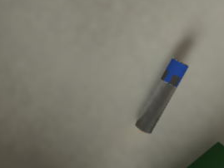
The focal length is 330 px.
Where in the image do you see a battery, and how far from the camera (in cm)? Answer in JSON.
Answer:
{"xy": [161, 96], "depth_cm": 17.7}

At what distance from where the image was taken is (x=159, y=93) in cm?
17.7

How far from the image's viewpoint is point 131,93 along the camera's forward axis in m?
0.180

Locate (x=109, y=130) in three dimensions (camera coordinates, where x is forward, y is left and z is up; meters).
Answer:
(0.184, 0.001, -0.025)

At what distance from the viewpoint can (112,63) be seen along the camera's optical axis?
0.554ft

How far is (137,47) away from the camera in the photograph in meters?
0.170

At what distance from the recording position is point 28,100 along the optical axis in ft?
0.524

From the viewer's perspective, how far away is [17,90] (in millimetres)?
156

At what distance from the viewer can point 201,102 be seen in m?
0.203

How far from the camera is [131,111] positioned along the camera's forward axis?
18.5 centimetres
